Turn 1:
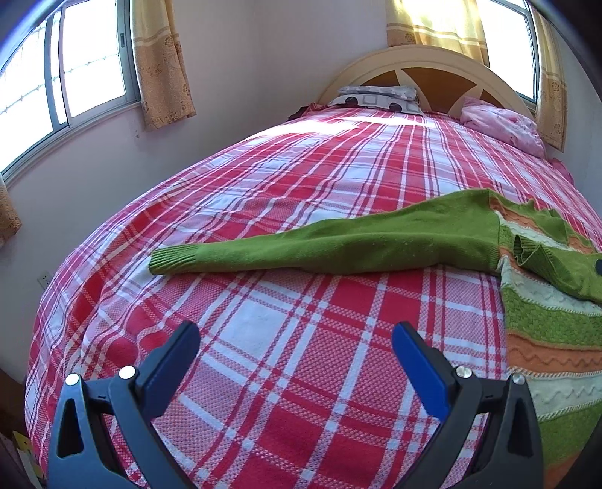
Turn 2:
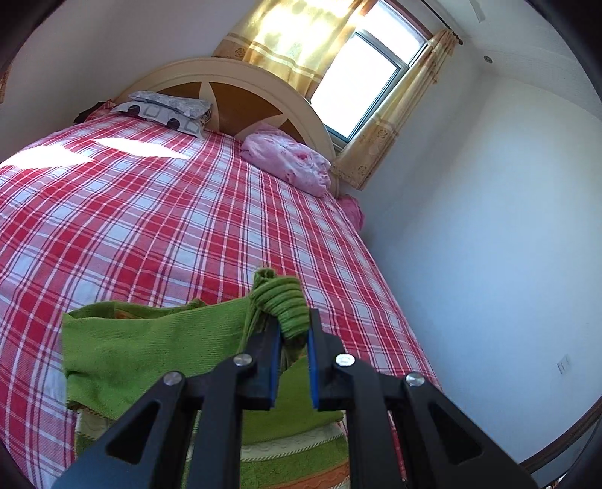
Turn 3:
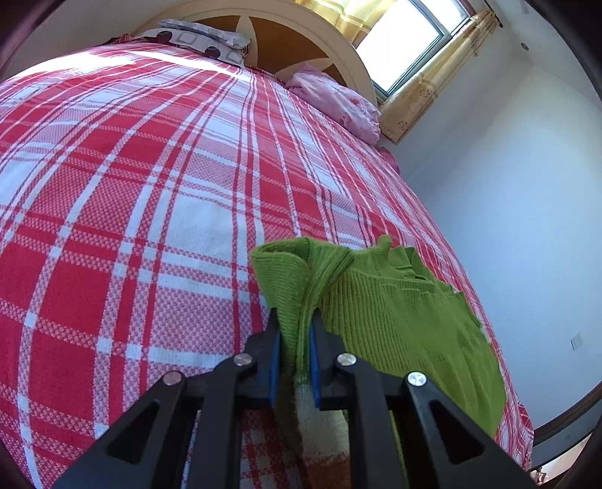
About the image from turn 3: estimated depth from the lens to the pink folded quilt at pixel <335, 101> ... 95.4 centimeters
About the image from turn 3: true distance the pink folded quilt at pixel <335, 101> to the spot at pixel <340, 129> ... 25.2 centimeters
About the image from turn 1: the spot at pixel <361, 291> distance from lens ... 18.7 centimeters
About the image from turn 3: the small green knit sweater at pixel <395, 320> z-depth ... 16.4 centimeters
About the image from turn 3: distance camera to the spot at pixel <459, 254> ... 141.3 centimeters
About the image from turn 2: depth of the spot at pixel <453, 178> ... 150.0 centimeters
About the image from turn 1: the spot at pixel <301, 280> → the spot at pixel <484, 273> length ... 19.7 centimeters
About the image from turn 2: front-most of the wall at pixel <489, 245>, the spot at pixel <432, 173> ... the wall at pixel <489, 245>
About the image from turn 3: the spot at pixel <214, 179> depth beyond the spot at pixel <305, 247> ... 2.9 centimeters
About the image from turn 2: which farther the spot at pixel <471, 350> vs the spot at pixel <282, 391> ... the spot at pixel <471, 350>
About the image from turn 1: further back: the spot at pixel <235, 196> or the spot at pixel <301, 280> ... the spot at pixel <235, 196>
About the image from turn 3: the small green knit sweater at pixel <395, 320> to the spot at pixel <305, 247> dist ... 9.5 centimeters
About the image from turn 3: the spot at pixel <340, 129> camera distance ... 86.7 centimeters
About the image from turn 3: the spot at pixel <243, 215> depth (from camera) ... 16.4 centimeters
